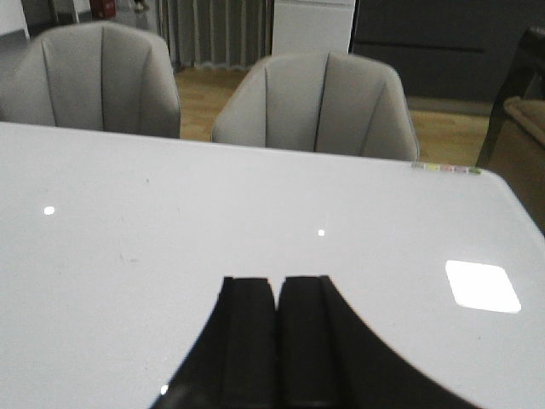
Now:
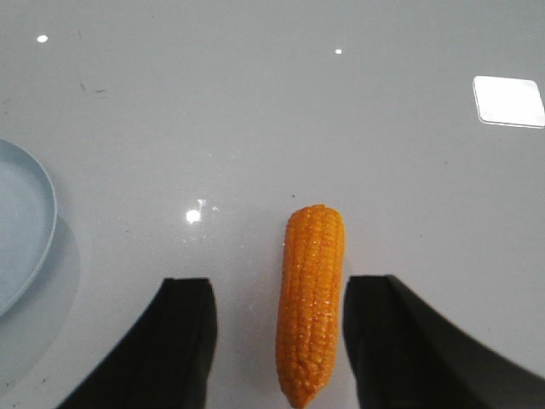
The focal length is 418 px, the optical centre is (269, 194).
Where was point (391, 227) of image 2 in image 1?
hidden
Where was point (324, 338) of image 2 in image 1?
out of view
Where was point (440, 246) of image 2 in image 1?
hidden
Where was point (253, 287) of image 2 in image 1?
out of view
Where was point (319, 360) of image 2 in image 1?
out of view
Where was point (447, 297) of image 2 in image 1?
out of view
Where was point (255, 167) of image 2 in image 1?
hidden
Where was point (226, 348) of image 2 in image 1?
out of view
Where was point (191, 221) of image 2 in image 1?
hidden
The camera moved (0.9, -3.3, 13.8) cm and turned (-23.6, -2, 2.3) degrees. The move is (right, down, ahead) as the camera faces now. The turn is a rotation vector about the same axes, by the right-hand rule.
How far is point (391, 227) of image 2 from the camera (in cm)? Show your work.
Same point in image 1: hidden, so can't triangulate
Depth ≈ 34.8 cm
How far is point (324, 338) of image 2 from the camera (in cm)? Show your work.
Same point in image 1: out of view, so can't triangulate
Depth ≈ 25.7 cm
